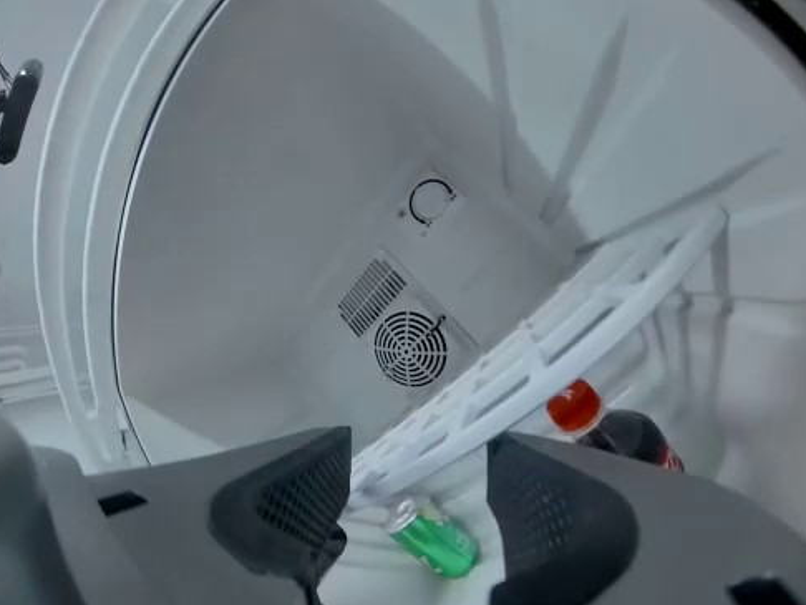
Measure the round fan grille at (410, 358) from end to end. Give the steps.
Real span: about 7.6 cm
Edge pixels: (410, 312), (410, 385)
Apparent span = 385 - 312 = 73 px
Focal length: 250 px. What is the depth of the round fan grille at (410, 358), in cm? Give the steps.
Distance from the camera = focal length * real span / apparent span = 250 * 7.6 / 73 = 26.0 cm
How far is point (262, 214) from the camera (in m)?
0.158
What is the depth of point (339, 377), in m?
0.298
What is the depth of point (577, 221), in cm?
12.8
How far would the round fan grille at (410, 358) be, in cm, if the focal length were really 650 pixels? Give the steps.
Distance from the camera = focal length * real span / apparent span = 650 * 7.6 / 73 = 67.7 cm
